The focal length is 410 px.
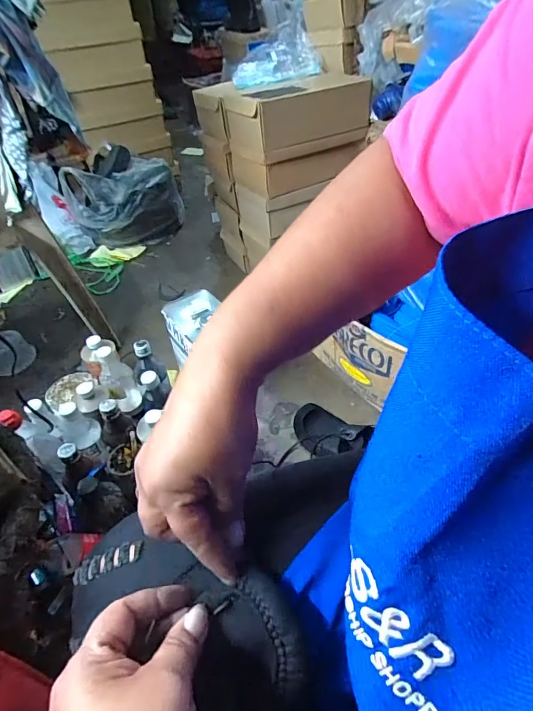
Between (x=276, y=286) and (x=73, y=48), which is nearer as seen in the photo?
(x=276, y=286)

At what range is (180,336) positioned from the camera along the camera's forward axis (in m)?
0.812

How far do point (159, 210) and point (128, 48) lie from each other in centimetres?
58.3

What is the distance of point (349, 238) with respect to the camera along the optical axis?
25.0 cm

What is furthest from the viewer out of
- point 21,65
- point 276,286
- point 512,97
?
point 21,65

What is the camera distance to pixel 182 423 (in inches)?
9.23

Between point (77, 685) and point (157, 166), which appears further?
point (157, 166)

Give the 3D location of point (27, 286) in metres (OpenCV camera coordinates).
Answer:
(-0.773, -0.223, 1.338)

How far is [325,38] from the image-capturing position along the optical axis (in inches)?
42.05

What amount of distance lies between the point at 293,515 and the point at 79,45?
1687 mm

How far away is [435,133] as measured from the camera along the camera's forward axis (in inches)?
8.81

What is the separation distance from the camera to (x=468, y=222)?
9.27 inches

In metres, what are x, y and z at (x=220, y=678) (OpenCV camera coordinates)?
(-0.031, 0.216, 0.276)

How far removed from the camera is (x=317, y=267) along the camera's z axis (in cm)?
24.9

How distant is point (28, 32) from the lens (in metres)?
0.655

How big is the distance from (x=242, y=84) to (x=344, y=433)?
901mm

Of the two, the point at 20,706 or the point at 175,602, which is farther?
the point at 20,706

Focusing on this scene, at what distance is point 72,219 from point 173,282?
0.445m

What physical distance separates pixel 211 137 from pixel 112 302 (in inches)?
22.35

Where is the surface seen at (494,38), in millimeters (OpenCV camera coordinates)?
(108, -150, 195)

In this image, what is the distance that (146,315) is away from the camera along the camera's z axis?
1.198 meters

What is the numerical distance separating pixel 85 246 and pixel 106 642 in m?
1.470

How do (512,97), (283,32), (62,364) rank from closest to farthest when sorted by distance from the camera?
(512,97) < (62,364) < (283,32)
